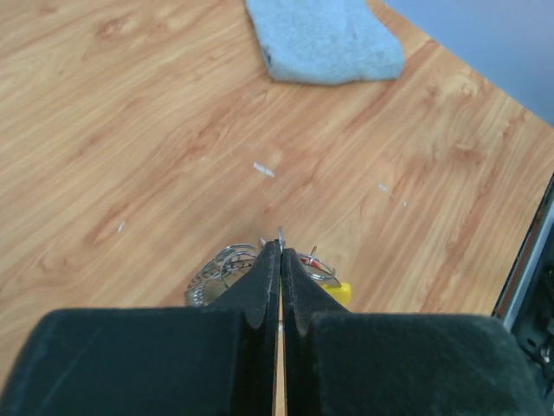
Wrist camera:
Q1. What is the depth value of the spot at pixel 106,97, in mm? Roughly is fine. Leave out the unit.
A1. 369

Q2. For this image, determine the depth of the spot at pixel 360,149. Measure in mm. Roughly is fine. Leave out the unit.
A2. 417

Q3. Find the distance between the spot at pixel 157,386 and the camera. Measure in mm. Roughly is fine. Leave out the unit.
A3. 30

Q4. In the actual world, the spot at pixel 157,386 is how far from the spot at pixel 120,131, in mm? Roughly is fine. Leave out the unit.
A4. 379

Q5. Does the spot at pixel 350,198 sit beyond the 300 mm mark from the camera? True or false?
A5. true

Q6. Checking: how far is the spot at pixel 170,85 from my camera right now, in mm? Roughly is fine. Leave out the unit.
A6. 393

